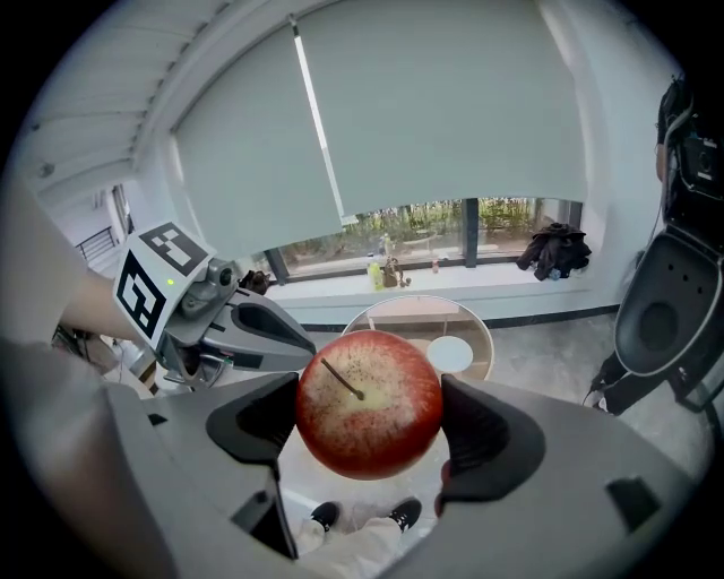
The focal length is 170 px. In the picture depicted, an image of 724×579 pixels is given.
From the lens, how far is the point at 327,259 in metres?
1.489

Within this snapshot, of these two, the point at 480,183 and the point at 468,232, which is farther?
the point at 468,232

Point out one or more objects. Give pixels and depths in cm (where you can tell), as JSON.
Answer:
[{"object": "round table", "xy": [397, 311], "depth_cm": 85.9}, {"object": "plate", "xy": [449, 354], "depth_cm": 53.8}, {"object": "red apple", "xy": [368, 404]}]

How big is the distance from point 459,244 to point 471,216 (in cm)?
27.0

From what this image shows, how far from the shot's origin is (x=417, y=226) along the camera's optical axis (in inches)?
46.19

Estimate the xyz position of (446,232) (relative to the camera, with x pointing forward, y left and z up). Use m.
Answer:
(1.148, -0.602, 0.428)

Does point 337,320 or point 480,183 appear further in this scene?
point 337,320

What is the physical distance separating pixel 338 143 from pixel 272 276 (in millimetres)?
1419

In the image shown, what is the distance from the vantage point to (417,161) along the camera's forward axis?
816mm

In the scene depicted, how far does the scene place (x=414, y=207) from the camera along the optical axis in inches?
43.28

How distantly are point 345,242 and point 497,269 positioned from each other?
116.6 centimetres

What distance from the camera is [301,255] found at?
1.518m

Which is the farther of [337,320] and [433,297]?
[337,320]

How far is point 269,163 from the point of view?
97.1 cm

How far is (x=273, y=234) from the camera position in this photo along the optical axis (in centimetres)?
128.2

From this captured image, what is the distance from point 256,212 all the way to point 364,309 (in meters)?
1.190

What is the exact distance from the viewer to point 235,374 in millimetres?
1262

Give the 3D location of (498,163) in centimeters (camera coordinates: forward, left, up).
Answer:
(69.5, -77.4, 73.6)
